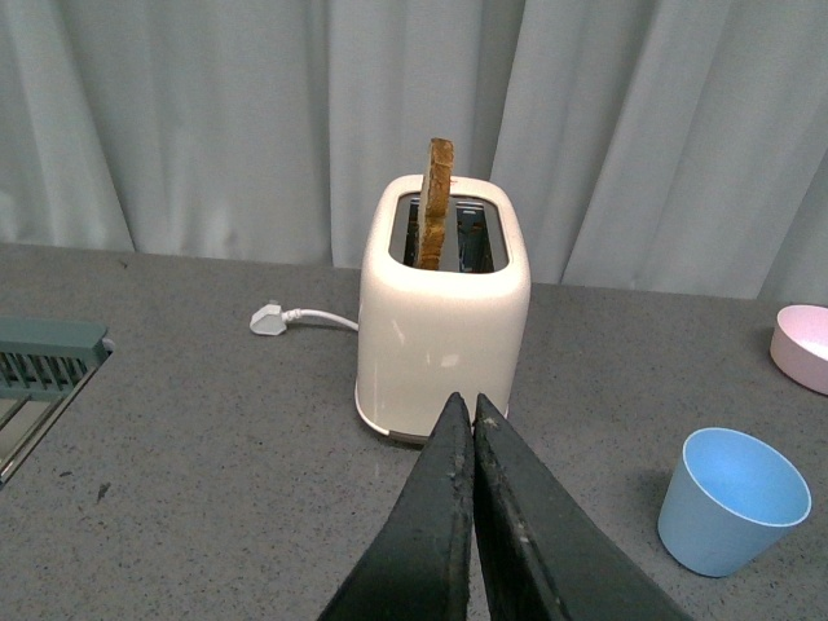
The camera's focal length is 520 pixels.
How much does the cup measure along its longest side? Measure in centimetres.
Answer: about 10.2 cm
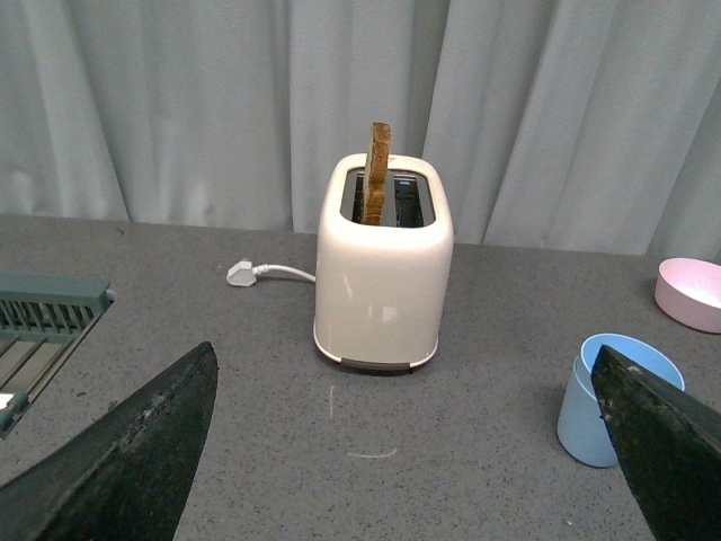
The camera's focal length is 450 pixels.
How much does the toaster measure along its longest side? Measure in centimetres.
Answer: about 24.8 cm
